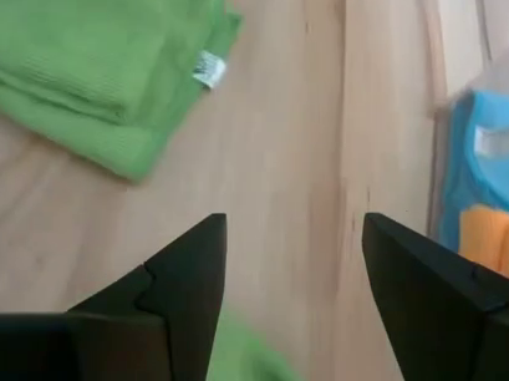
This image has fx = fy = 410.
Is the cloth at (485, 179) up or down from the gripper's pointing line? Down.
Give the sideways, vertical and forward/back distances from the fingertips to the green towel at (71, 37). Left 9.6 cm; up 4.4 cm; forward 9.3 cm.
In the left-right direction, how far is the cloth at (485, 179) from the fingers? Right 12.9 cm.
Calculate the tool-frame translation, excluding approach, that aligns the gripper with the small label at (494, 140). Right 14.7 cm; down 2.8 cm.
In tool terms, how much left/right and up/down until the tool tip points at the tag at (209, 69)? Left 4.3 cm; up 2.1 cm.
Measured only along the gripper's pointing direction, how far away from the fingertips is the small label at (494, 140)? 16.6 cm.
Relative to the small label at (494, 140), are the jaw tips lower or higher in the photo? Lower.
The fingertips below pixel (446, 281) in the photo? No.
